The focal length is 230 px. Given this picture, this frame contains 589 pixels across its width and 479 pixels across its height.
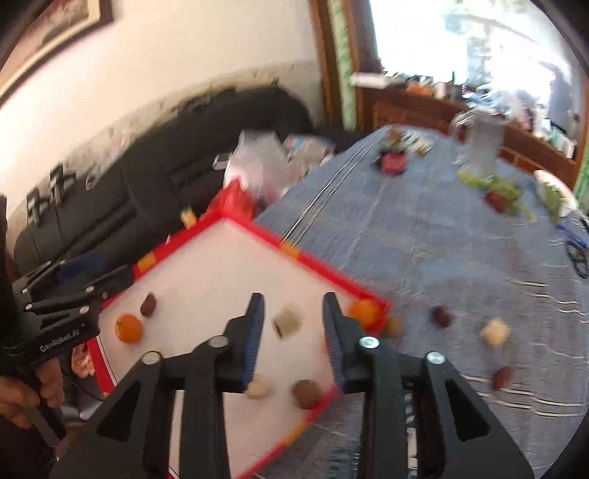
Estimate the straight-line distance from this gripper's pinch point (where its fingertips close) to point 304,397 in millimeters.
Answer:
81

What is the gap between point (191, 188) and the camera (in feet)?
2.94

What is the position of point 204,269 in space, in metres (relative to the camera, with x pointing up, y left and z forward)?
(-0.032, 0.108, 0.267)

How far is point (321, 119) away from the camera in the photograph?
1512mm

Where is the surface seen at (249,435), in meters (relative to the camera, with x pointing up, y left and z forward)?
(-0.159, 0.035, 0.134)

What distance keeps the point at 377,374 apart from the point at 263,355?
15.5 cm

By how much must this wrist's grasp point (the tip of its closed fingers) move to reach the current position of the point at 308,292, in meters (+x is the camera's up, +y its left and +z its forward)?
(-0.015, -0.016, 0.104)

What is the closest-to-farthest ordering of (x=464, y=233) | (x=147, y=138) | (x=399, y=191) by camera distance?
(x=464, y=233), (x=399, y=191), (x=147, y=138)

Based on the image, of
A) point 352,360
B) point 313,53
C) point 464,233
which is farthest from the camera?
point 313,53

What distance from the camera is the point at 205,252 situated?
28.6 centimetres

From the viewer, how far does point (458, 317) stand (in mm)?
182

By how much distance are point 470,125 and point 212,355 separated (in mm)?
511

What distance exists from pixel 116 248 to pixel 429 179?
1.08 meters

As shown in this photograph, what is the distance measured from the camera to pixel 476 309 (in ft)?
0.60

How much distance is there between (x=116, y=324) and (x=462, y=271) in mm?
402

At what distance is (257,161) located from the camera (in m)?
0.69

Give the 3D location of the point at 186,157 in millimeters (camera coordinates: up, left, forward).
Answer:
(378, 461, 870)

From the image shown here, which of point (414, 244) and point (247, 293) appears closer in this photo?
point (247, 293)

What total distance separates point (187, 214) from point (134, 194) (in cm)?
25.8

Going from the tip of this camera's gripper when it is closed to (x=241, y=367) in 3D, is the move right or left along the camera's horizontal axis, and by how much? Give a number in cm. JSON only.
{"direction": "left", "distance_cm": 1.8}

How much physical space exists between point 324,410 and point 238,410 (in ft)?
0.24

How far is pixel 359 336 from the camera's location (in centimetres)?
8.1

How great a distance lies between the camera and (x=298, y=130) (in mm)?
1164

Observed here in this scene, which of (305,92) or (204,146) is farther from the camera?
(305,92)

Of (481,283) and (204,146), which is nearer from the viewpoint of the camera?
(481,283)

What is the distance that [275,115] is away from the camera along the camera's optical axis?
1065mm

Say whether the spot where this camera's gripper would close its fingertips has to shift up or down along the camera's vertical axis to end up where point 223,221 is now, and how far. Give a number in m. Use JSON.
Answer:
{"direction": "up", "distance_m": 0.068}
